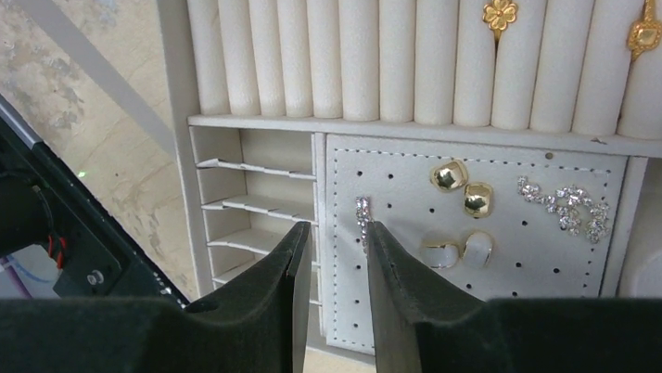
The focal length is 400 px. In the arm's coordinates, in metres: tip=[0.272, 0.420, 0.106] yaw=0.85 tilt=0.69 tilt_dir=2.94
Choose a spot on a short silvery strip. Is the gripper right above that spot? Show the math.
Short silvery strip: at (362, 210)
Spot straight below the gripper: (352, 215)
Gap right in the picture ≈ 0.004 m
Gap up in the picture ≈ 0.003 m
Picture right, in the arm's axes = (cos(yaw), sin(yaw)) = (cos(0.85), sin(0.85)) = (0.660, 0.751)
Picture up, in the arm's axes = (-sin(yaw), cos(yaw)) = (-0.751, 0.660)
Move = gap right · picture right + gap up · picture up = 0.004 · (0.660, 0.751) + 0.003 · (-0.751, 0.660) = (0.000, 0.005) m
Target = tip + move = (0.272, 0.420) + (0.000, 0.005) = (0.272, 0.425) m
Distance to move = √(0.000² + 0.005²) = 0.005 m
Lined up (within 0.02 m)? 0.005 < 0.02, so yes
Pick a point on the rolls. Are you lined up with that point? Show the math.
Rolls: at (360, 42)
Spot straight below the gripper: (352, 215)
Gap right in the picture ≈ 0.001 m
Gap up in the picture ≈ 0.066 m
Picture right, in the arm's axes = (cos(yaw), sin(yaw)) = (cos(0.85), sin(0.85)) = (0.660, 0.751)
Picture up, in the arm's axes = (-sin(yaw), cos(yaw)) = (-0.751, 0.660)
Move = gap right · picture right + gap up · picture up = 0.001 · (0.660, 0.751) + 0.066 · (-0.751, 0.660) = (-0.049, 0.044) m
Target = tip + move = (0.272, 0.420) + (-0.049, 0.044) = (0.223, 0.464) m
Distance to move = √((-0.049)² + 0.044²) = 0.066 m
Lined up (within 0.02 m)? 0.066 ≥ 0.02, so no
